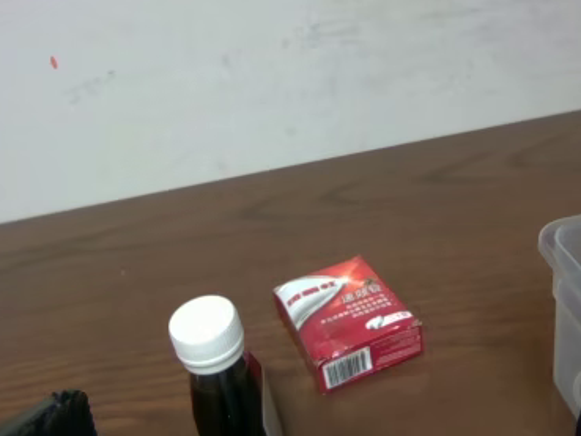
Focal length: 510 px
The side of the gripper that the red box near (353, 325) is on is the right.
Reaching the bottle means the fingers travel 39 mm left, 106 mm down and 99 mm forward.
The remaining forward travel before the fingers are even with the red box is 189 mm.
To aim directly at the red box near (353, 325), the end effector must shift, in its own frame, down.
